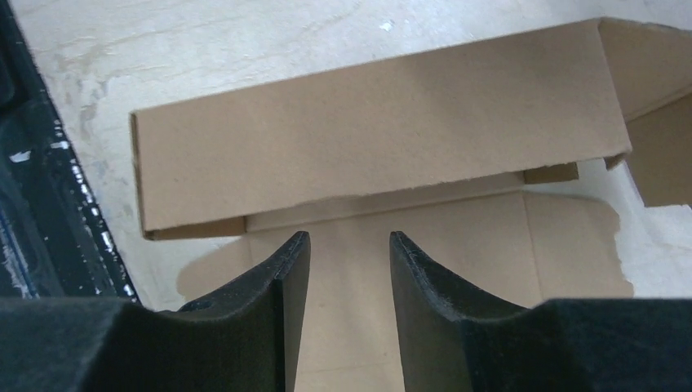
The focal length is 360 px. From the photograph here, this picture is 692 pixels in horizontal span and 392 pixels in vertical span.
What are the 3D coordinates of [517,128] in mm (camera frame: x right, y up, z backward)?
(56, 25, -119)

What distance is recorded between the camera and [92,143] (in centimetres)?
24.0

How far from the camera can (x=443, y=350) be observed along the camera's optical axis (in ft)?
0.197

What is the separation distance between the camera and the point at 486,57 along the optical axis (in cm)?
12.4

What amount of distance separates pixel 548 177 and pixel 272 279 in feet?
0.584

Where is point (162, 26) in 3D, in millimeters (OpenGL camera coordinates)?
(-130, 120, -240)

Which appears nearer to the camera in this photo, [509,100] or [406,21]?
[509,100]

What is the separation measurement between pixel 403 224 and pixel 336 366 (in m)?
0.095

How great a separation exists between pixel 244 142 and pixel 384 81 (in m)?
0.057

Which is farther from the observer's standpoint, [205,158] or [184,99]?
[184,99]

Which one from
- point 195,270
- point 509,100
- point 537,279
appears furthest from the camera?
point 195,270

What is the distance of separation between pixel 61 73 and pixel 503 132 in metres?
0.291

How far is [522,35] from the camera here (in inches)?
4.84

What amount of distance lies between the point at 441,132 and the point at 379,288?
122mm

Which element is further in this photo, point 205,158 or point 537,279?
point 537,279

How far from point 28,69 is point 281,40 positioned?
18.2cm

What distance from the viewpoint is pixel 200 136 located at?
137 mm

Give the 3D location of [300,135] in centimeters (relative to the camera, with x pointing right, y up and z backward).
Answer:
(-1.9, 2.5, -13.1)

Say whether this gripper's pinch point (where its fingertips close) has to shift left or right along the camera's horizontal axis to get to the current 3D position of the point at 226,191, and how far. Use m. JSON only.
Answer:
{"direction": "left", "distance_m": 0.046}

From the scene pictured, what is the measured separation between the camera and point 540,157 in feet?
0.382

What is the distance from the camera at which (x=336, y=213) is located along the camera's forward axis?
221 mm

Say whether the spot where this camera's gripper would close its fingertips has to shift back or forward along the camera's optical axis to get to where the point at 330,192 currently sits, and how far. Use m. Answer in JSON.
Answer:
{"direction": "back", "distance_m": 0.023}

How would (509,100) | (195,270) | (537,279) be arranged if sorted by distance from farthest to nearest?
1. (195,270)
2. (537,279)
3. (509,100)

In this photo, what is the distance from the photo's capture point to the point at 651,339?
32 millimetres

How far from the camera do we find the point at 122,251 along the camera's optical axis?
0.233 metres

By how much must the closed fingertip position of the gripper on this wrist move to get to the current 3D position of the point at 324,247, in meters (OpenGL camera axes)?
(-0.016, -0.013, -0.071)

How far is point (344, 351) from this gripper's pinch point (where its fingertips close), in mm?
101
